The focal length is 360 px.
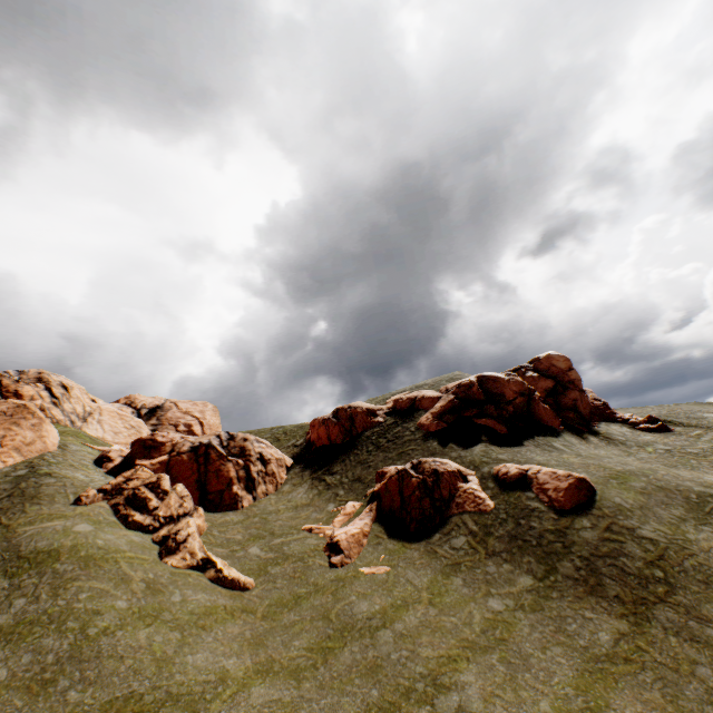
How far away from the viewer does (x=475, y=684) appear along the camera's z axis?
11180 mm

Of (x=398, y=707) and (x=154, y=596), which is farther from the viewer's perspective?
(x=154, y=596)

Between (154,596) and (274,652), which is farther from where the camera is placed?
(154,596)

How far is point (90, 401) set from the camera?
50531 millimetres

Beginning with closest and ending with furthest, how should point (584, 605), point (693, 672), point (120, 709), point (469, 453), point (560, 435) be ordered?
point (120, 709) < point (693, 672) < point (584, 605) < point (469, 453) < point (560, 435)

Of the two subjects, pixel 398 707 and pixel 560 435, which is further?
pixel 560 435

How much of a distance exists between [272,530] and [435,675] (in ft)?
43.1

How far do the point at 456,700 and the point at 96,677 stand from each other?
10843 millimetres

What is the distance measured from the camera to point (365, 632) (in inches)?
537

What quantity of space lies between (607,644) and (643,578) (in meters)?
3.68

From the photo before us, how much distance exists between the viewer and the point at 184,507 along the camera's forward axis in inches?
816

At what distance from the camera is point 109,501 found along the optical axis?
65.9 feet

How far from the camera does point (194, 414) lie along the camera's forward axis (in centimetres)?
6025

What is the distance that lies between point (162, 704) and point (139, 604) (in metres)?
4.17

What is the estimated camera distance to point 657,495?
18.9 m

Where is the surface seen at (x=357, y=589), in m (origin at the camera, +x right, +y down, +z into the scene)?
(0.03, 10.60, 16.19)

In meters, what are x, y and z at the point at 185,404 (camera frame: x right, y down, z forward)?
(-29.80, 8.45, 62.12)

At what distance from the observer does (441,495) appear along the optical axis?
2128 cm

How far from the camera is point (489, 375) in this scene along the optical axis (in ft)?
103

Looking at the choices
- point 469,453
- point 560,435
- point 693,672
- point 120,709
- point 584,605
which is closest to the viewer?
point 120,709

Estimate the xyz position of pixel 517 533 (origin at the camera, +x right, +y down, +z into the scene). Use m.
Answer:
(8.02, 8.79, 17.75)

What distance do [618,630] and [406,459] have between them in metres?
15.5

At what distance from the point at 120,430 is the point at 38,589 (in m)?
40.9
